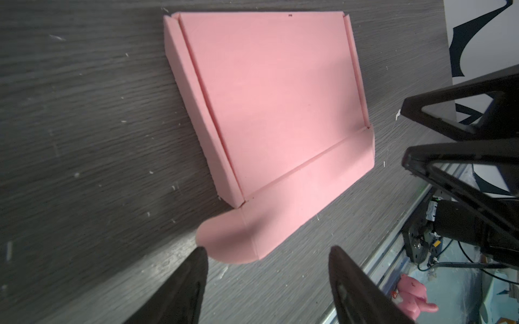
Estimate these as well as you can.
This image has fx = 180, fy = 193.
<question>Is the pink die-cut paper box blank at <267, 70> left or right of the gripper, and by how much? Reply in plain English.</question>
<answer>0.003 metres to the right to line up with the pink die-cut paper box blank at <267, 70>.</answer>
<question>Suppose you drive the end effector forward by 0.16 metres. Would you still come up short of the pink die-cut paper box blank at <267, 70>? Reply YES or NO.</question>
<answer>NO</answer>
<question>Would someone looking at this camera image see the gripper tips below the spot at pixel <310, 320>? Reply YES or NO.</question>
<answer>NO.</answer>
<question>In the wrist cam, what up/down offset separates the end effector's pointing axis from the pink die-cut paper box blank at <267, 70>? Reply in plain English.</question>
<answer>Offset is 0.081 metres up.</answer>
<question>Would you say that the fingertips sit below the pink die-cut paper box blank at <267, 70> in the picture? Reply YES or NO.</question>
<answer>YES.</answer>
